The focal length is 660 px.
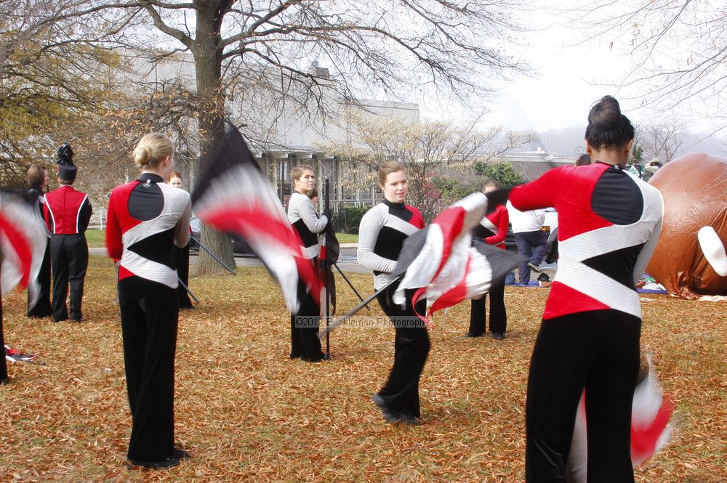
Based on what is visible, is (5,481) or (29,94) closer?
(5,481)

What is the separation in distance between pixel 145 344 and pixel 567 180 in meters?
2.65

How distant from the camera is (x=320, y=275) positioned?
6.58 metres

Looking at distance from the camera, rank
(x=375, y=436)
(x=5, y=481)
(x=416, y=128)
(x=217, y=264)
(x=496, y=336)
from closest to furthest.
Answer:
(x=5, y=481) → (x=375, y=436) → (x=496, y=336) → (x=217, y=264) → (x=416, y=128)

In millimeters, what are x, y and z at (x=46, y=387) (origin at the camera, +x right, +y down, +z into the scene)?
(-2878, 1329, 5957)

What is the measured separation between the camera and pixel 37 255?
5.85m

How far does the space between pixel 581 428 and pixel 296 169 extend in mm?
4468

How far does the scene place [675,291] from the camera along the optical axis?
10867 millimetres

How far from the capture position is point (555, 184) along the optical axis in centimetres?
292

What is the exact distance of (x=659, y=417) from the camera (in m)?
3.26

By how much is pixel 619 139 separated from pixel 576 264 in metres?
0.59

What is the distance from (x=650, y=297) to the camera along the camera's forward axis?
11117 mm

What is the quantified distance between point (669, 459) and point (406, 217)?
2368 millimetres

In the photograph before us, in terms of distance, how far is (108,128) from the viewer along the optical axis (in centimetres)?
1448

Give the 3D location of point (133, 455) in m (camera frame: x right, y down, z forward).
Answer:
(-1.43, 1.33, 4.06)

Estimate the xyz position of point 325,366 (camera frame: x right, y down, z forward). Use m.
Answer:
(-0.39, 1.29, 6.77)

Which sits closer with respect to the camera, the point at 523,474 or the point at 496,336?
the point at 523,474

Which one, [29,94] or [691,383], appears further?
[29,94]

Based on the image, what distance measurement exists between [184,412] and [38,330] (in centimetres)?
439

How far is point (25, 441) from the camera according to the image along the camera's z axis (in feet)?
15.0

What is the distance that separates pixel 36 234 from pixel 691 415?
5650 millimetres

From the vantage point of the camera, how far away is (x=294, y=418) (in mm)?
5113

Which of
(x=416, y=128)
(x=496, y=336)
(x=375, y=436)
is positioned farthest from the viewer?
(x=416, y=128)
